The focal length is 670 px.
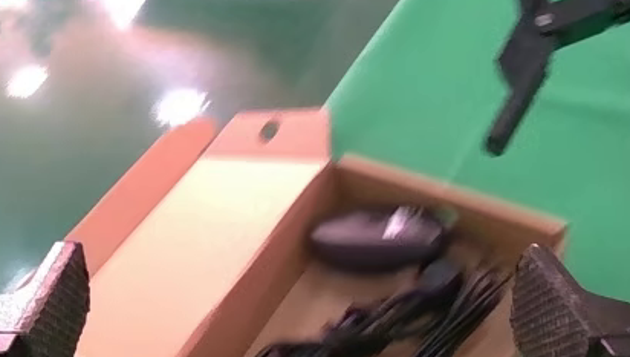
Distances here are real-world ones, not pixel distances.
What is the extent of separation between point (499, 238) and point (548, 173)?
97 millimetres

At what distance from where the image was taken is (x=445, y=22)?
0.697 meters

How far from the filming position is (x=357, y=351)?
1.486ft

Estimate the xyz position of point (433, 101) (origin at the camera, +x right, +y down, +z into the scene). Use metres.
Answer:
(0.106, -0.068, 0.622)

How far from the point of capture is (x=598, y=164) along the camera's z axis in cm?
54.0

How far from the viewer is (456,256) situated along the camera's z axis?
492 mm

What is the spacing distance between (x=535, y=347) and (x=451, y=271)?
12.91 inches

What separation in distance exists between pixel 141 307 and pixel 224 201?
122 mm

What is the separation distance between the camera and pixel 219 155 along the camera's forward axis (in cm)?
63.6

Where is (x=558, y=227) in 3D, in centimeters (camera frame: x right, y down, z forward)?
(15.6, 3.3, 44.1)

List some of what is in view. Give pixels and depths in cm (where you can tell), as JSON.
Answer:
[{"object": "power cord", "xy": [327, 353]}, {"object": "mouse", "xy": [373, 238], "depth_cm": 49.5}]

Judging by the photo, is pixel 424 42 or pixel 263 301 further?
pixel 424 42

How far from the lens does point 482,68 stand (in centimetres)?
64.0

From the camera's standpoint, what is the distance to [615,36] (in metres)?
0.633

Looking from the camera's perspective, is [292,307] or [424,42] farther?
[424,42]

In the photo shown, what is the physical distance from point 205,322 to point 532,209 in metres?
0.262

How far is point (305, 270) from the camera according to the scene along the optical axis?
1.725 ft
